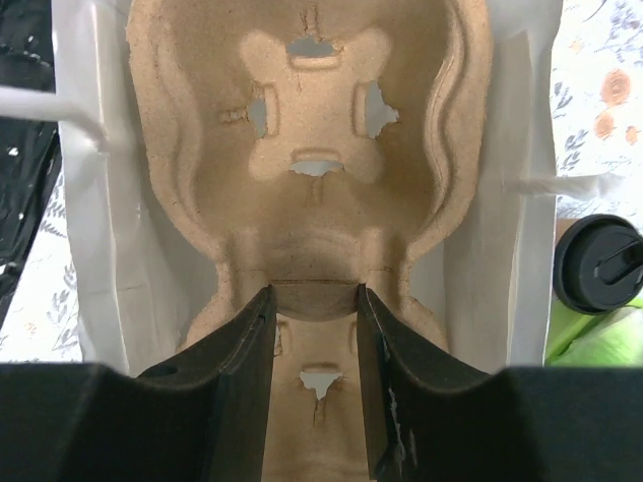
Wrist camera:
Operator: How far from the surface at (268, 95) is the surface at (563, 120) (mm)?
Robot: 382 millimeters
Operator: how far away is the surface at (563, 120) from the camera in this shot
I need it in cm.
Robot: 41.4 centimeters
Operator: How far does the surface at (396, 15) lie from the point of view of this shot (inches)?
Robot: 5.1 inches
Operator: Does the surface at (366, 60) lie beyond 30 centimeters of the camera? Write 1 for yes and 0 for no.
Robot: 0
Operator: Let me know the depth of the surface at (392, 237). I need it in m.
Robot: 0.139 meters
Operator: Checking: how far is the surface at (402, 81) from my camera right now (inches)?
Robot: 5.4 inches
